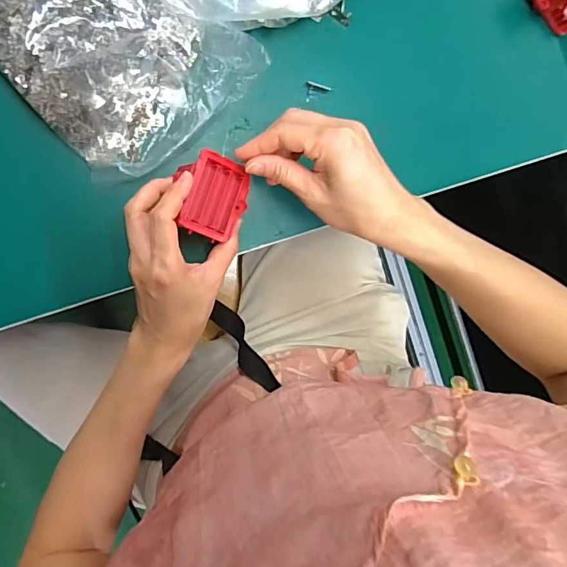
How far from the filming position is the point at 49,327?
60.1 centimetres

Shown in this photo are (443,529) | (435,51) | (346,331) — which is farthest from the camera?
(346,331)

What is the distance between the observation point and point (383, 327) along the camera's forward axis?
1.829 ft

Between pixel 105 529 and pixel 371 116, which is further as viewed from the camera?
pixel 371 116

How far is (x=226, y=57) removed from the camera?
0.354 metres

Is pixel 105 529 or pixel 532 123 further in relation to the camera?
pixel 532 123

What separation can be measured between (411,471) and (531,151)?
1.137 ft

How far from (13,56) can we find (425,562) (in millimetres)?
408

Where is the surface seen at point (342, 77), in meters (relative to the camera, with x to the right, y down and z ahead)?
(0.056, -0.205, 0.436)

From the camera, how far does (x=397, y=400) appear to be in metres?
0.358

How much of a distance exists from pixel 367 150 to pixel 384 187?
1.11 inches

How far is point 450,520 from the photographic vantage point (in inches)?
10.38

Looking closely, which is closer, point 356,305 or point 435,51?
point 435,51

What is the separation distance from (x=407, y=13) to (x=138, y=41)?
25.8cm

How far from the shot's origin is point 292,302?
55.4 cm

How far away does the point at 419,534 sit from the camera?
25.0 cm

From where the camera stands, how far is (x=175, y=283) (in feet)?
1.072

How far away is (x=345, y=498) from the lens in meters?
0.290

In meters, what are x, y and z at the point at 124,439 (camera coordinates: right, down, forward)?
(-0.134, 0.124, 0.376)

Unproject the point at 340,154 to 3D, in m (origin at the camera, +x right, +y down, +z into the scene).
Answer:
(0.035, -0.088, 0.301)

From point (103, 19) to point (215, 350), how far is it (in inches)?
14.98

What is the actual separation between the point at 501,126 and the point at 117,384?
0.444 meters

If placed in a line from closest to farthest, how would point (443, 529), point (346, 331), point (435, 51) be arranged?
point (443, 529) → point (435, 51) → point (346, 331)
